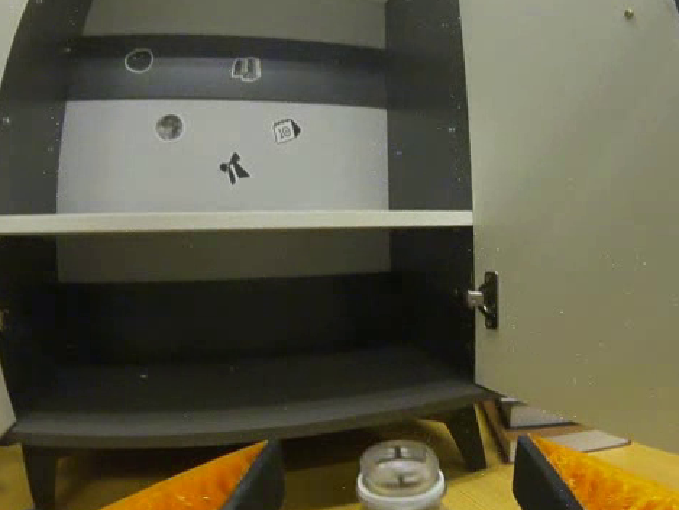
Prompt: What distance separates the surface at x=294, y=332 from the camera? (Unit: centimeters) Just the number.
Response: 63.9

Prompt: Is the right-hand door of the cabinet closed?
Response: No, the right-hand door of the cabinet is open.

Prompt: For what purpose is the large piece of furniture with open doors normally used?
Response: It is normally used for storing household items on its shelves.

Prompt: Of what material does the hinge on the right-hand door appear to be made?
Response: It appears to be metal.

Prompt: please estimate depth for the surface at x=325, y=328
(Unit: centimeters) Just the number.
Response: 65.3

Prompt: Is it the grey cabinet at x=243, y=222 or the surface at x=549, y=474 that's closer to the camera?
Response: surface at x=549, y=474

